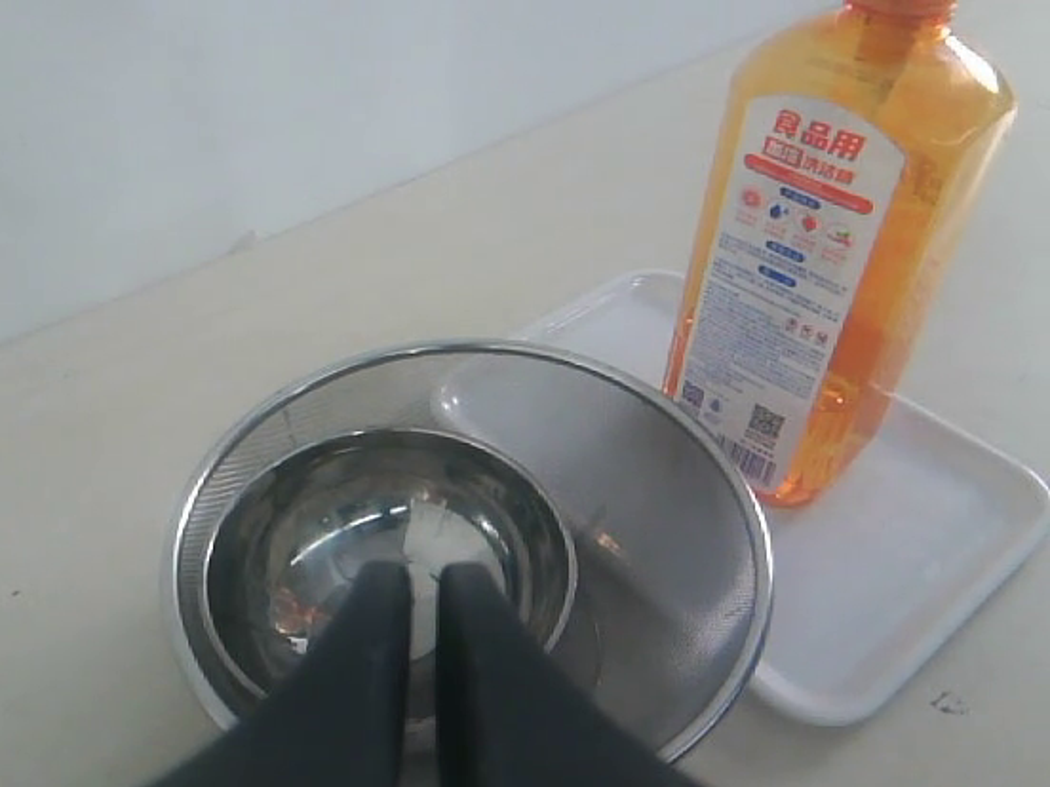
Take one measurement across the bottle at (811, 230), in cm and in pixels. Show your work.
True size ≈ 9.4 cm
Edges: (707, 186), (934, 284)
Size in the image = √((934 − 707)² + (284 − 186)²) = 247 px
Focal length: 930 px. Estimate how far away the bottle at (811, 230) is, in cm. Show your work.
Distance = focal length × true size ÷ size in the image = 930 × 9.4 ÷ 247 = 35.4 cm
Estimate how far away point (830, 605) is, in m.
0.40
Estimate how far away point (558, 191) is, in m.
0.66
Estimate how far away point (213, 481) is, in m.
0.36
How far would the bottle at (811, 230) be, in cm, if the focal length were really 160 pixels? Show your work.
Distance = focal length × true size ÷ size in the image = 160 × 9.4 ÷ 247 = 6.1 cm
